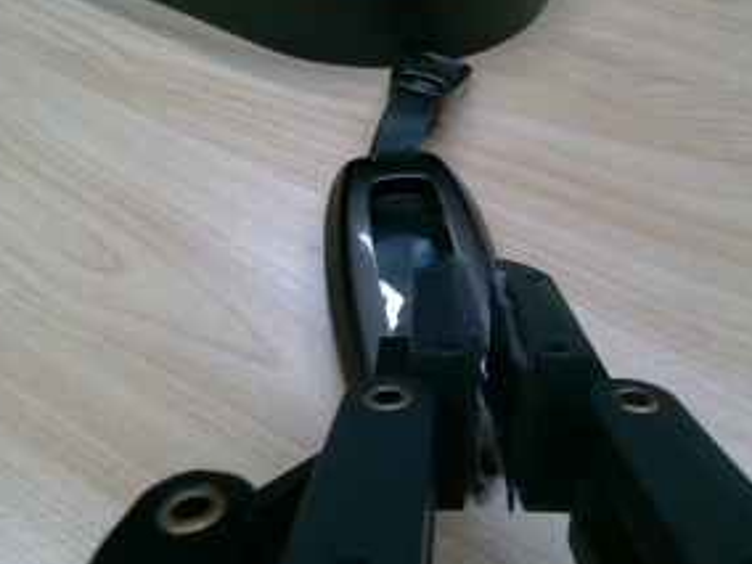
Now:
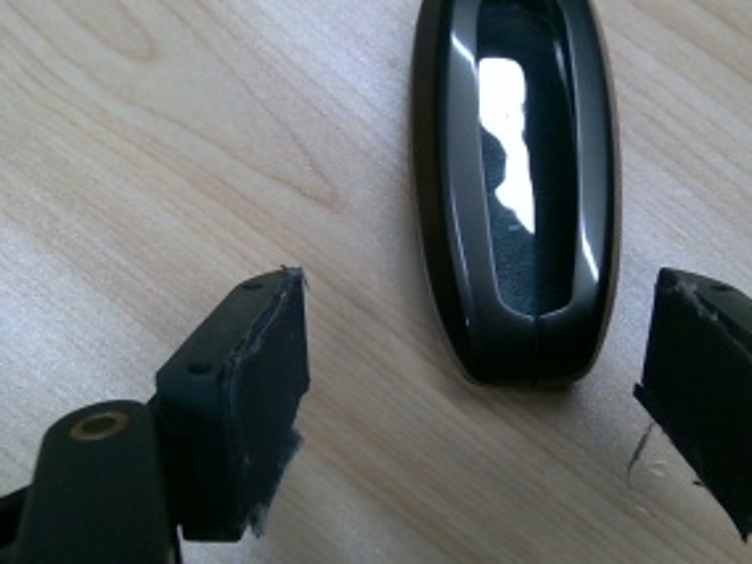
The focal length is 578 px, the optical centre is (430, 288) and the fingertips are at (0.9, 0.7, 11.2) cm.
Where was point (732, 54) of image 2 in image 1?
[588, 204]
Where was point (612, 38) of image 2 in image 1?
[488, 205]
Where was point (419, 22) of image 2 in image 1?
[329, 212]
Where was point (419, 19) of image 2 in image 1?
[328, 211]
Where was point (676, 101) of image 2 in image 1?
[551, 243]
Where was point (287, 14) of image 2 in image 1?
[228, 225]
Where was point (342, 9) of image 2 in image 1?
[271, 216]
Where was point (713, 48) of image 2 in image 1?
[572, 202]
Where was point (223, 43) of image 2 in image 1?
[177, 252]
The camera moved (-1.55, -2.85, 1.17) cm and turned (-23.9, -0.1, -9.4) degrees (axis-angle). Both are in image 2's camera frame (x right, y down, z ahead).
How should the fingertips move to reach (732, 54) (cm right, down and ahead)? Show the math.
Match in image 1: (588, 204)
Lens distortion: small
Without the rotation = (588, 204) rotated by (23.9, 0.1, 9.4) degrees = (649, -40)
Shift in y = -40 - 54 = -94 px
Pixels from centre = -40 - 288 = -328 px
Depth = (focal length · move down - pixels from centre · move ahead) / shift = (578 · (-2.85) - (-328) · 1.17) / (-94) = (-1647.3 - (-383.76)) / (-94) = -1263.54 / (-94) = 13.4 cm
Right of the camera = (x - centre x) · depth / focal length = (732 - 430) · 13.4 / 578 = 7.0 cm
Down from the camera = (y - centre y) · depth / focal length = (54 - 288) · 13.4 / 578 = -5.4 cm
From the fingertips = (right, down, depth) - fingertips = (7.0, -5.4, 13.4) - (0.9, 0.7, 11.2) = (6.1, -6.1, 2.2) cm
Between the fingers? no
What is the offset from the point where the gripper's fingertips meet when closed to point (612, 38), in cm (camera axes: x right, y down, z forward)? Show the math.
Match in image 1: (488, 205)
Lens distortion: small
Without the rotation = (488, 205) rotated by (23.9, 0.1, 9.4) degrees = (536, -59)
Shift in y = -59 - 38 = -97 px
Pixels from centre = -59 - 288 = -347 px
Depth = (focal length · move down - pixels from centre · move ahead) / shift = (578 · (-2.85) - (-347) · 1.17) / (-97) = (-1647.3 - (-405.99)) / (-97) = -1241.31 / (-97) = 12.8 cm
Right of the camera = (x - centre x) · depth / focal length = (612 - 430) · 12.8 / 578 = 4.0 cm
Down from the camera = (y - centre y) · depth / focal length = (38 - 288) · 12.8 / 578 = -5.5 cm
From the fingertips = (right, down, depth) - fingertips = (4.0, -5.5, 12.8) - (0.9, 0.7, 11.2) = (3.1, -6.2, 1.6) cm
Between the fingers? no
